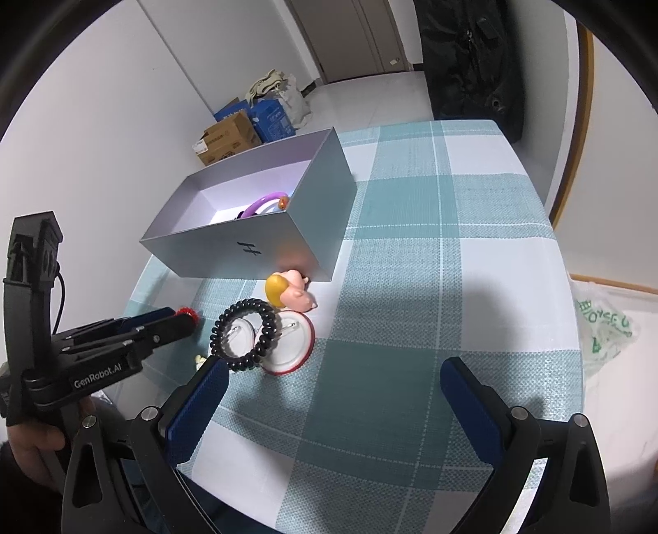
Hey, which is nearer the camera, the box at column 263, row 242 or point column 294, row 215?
The nearer one is point column 294, row 215.
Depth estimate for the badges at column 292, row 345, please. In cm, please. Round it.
15 centimetres.
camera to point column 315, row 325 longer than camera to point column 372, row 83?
no
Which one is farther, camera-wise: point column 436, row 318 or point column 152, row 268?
It's point column 152, row 268.
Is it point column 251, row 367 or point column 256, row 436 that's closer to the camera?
Point column 256, row 436.
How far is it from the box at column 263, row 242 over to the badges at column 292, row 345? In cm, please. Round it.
About 6 centimetres, straight-line.
